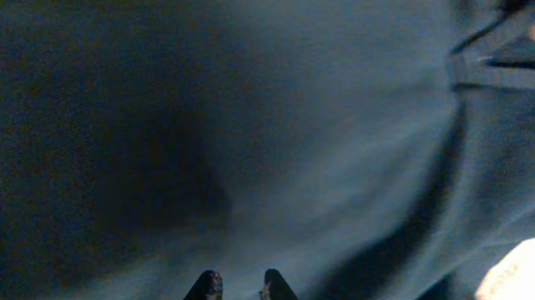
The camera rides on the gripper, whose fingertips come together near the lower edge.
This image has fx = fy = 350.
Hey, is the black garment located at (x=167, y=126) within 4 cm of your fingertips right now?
Nope.
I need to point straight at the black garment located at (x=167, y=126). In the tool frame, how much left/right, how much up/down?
2.9 cm left / 2.1 cm up.
